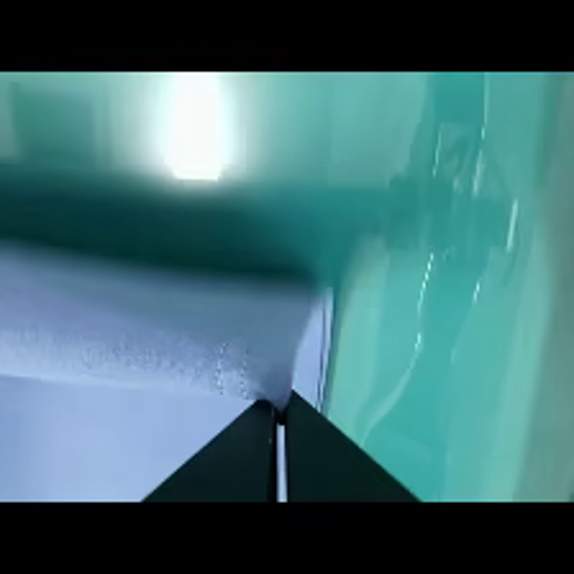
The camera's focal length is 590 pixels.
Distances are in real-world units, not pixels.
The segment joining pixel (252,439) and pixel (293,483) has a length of 1.4 cm.
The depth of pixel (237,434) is 13.3 cm.
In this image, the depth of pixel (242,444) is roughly 12.8 cm.
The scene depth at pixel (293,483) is 12.2 cm.
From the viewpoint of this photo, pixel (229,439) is 13.0 cm away.
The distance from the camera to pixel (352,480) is 11.2 cm.
